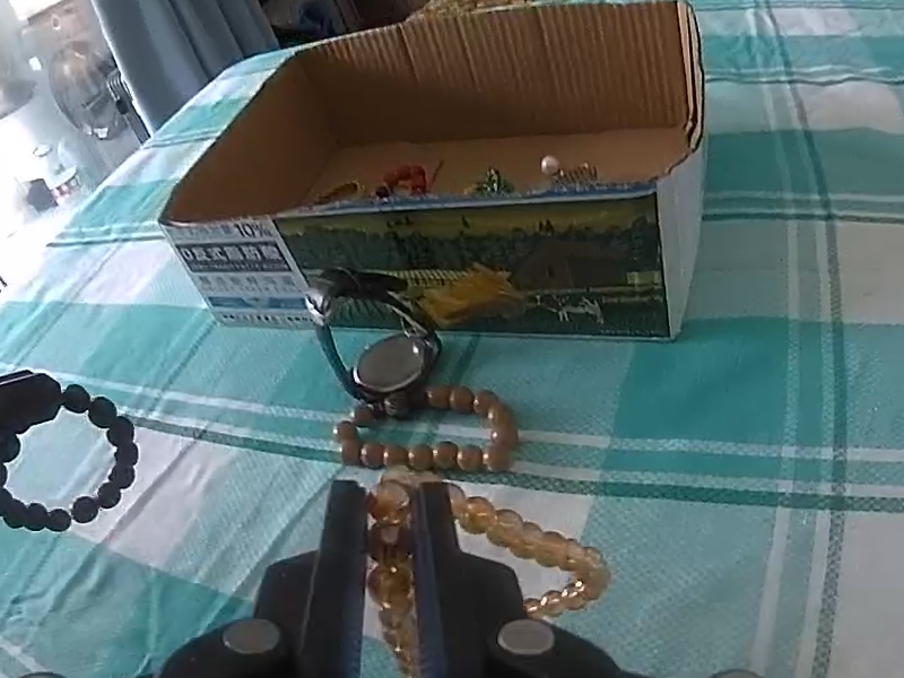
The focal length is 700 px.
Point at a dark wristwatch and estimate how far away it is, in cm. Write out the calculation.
Location: (393, 368)
Opposite edges: (326, 270), (417, 396)
Apparent span = sqrt((417 - 326)**2 + (396 - 270)**2) = 155 px
Physical span ~ 7.4 cm
Depth = focal length * physical span / apparent span = 700 * 7.4 / 155 = 33.4 cm
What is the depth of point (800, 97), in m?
0.41
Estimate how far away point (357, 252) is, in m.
0.34
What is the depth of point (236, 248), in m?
0.37
